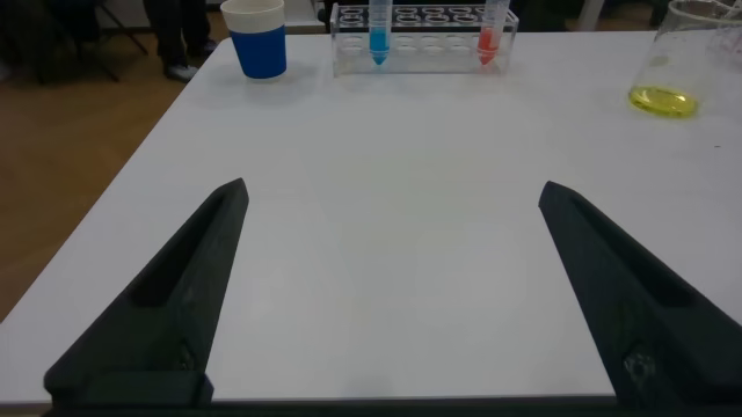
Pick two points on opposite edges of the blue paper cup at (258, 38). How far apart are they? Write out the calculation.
Actual span ≈ 6.2 cm
Edges: (233, 39), (284, 38)
Apparent span = √((284 − 233)² + (39 − 38)²) = 51 px
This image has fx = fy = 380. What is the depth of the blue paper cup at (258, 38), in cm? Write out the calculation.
Depth = focal length × actual span / apparent span = 380 × 6.2 / 51 = 46.2 cm
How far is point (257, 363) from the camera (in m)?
0.227
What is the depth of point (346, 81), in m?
0.500
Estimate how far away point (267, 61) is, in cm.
47.8
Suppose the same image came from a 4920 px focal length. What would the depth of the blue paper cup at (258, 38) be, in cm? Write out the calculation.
Depth = focal length × actual span / apparent span = 4920 × 6.2 / 51 = 598.1 cm
